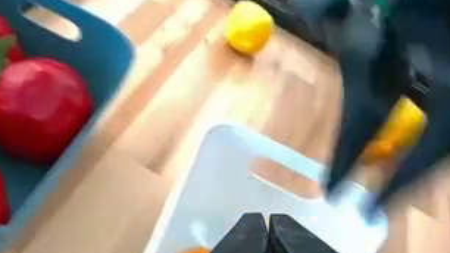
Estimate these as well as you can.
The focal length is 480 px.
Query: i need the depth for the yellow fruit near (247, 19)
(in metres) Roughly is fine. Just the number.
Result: 0.52
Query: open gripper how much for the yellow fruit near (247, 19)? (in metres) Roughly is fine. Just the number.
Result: 0.05
